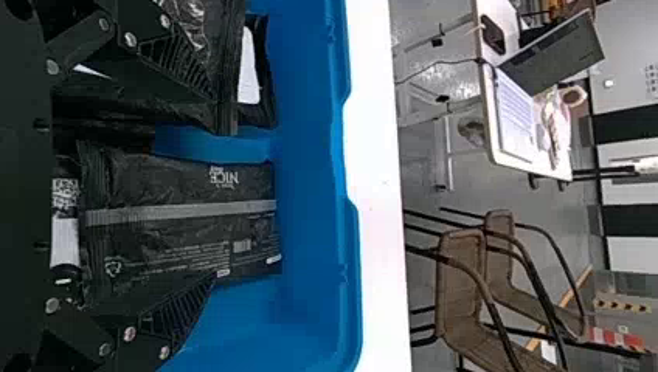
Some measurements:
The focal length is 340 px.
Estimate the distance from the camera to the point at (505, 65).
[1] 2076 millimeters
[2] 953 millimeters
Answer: 2
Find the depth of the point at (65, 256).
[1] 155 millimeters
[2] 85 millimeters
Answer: 1
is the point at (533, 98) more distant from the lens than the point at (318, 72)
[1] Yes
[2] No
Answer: 1
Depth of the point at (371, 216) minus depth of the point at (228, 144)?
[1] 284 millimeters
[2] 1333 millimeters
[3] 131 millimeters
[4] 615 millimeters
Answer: 3
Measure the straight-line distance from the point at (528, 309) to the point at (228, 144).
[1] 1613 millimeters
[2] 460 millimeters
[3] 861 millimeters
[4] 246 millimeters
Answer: 1
